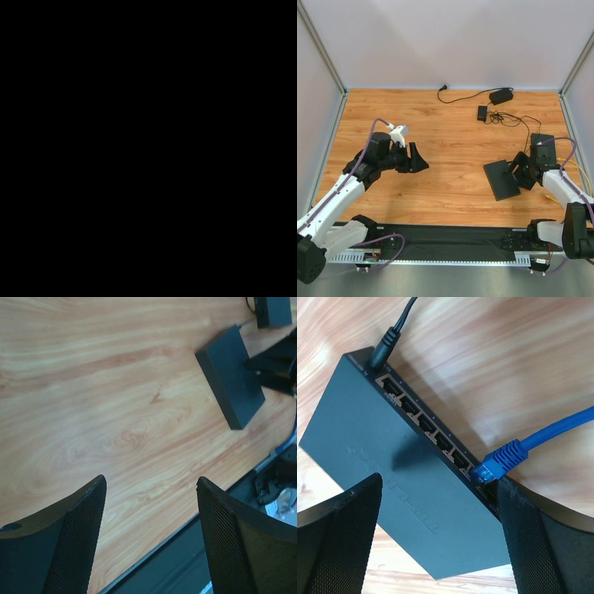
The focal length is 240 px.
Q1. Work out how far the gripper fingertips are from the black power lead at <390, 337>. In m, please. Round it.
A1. 0.08

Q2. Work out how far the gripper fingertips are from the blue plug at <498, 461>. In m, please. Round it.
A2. 0.04

